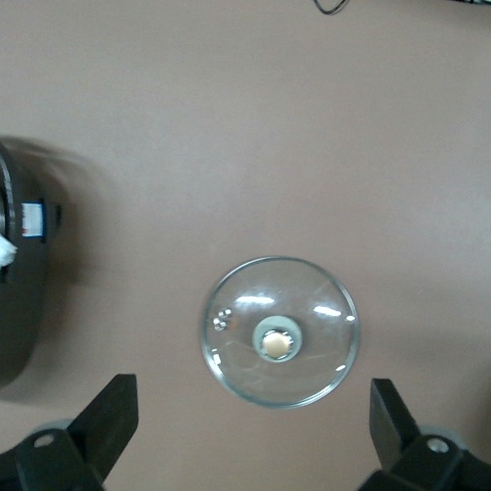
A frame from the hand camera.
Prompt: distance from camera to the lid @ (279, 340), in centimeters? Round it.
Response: 56 cm

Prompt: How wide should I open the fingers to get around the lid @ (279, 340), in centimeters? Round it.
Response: 24 cm

